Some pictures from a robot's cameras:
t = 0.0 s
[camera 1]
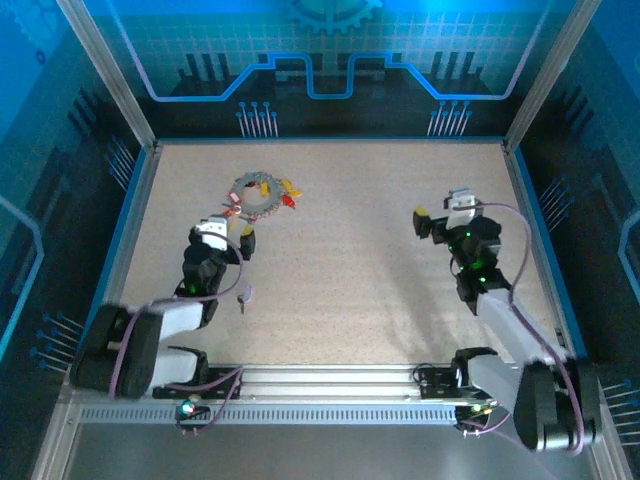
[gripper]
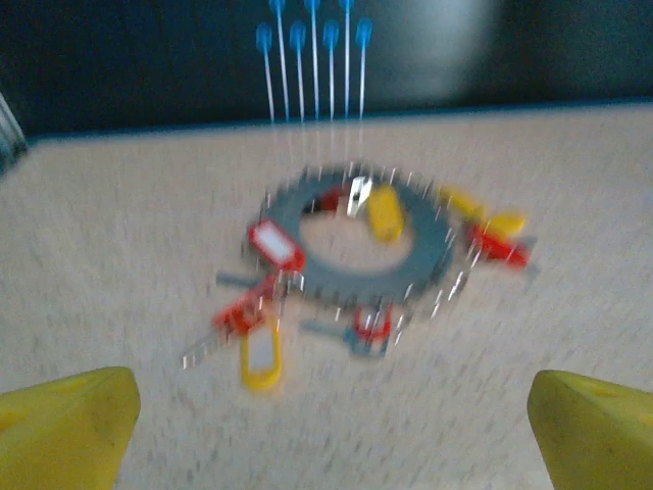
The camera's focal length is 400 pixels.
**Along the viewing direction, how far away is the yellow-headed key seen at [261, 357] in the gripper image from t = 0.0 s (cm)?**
22.6 cm.

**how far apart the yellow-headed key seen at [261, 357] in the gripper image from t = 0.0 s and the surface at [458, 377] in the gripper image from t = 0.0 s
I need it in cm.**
10.9 cm.

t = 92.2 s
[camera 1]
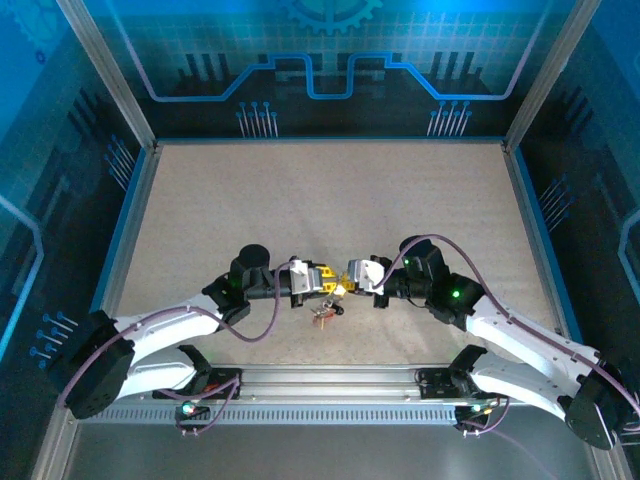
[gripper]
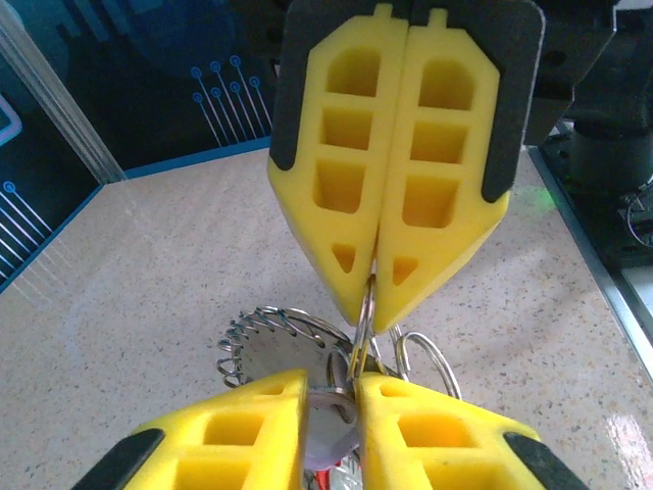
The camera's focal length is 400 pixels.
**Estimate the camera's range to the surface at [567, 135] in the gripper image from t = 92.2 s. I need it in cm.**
43.3 cm.

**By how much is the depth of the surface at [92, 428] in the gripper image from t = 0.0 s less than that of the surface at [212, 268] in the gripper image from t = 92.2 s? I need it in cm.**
37.1 cm.

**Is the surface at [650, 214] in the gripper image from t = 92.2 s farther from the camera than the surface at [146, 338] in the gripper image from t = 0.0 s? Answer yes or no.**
Yes.

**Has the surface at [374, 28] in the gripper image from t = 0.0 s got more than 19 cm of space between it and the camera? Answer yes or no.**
Yes.

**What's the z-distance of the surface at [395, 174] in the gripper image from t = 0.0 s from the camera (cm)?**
37.3 cm.

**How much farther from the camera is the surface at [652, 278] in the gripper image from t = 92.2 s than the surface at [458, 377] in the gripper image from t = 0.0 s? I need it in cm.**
7.1 cm.

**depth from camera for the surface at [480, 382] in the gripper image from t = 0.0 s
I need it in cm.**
21.1 cm.

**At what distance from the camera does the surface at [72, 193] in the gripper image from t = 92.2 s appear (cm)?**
73.2 cm.

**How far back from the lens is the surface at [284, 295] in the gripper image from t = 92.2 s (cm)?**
38.2 cm.

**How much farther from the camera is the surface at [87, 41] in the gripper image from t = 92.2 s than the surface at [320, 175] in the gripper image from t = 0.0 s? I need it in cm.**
30.9 cm.

